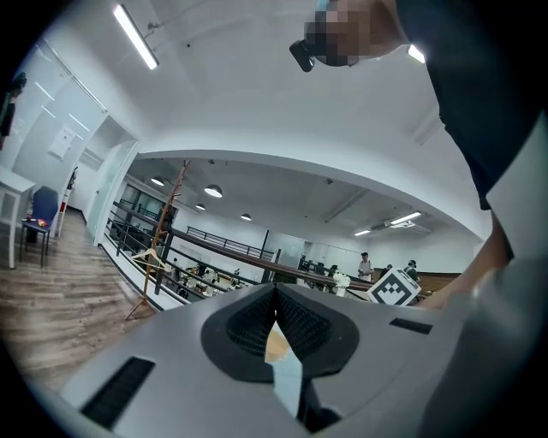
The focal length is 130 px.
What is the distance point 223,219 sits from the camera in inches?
273.88

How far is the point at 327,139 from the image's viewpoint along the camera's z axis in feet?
4.697

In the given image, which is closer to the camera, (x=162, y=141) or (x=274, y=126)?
(x=274, y=126)

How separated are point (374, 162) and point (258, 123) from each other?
5.481 ft

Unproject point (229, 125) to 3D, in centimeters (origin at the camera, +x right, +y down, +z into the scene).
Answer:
(-67.4, -148.6, 165.9)

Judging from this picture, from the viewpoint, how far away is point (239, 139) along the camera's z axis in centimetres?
154.4

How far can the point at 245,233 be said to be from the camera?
6.767 metres

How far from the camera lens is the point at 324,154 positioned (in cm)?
137.1

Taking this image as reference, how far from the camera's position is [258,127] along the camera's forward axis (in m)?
1.580

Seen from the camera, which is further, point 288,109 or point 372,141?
point 288,109

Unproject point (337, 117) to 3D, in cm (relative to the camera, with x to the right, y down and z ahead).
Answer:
(97.9, -157.9, 151.9)

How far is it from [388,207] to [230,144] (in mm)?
5025

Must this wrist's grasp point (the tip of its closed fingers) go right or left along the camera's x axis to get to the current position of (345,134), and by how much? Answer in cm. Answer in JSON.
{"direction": "right", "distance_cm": 98.8}

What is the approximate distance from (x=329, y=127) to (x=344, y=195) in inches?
124.54

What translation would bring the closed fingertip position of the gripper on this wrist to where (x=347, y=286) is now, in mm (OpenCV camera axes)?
(537, 422, 707)

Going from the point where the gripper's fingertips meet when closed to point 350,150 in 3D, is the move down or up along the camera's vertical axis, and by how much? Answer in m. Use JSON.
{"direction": "up", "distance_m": 0.948}

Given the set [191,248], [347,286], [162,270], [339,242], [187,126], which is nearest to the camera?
[347,286]

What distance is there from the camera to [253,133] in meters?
1.553

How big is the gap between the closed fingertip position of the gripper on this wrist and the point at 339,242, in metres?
6.693

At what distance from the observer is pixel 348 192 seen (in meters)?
3.906

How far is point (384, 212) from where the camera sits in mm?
3955

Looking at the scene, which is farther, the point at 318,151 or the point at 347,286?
the point at 318,151

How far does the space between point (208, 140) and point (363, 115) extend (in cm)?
247.2

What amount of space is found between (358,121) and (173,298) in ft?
12.036

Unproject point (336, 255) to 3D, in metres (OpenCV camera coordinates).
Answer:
(3.059, 1.636, 5.805)

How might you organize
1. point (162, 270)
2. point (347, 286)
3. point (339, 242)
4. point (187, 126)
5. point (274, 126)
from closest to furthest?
point (347, 286) < point (162, 270) < point (274, 126) < point (187, 126) < point (339, 242)

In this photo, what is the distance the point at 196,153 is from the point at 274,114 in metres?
1.329
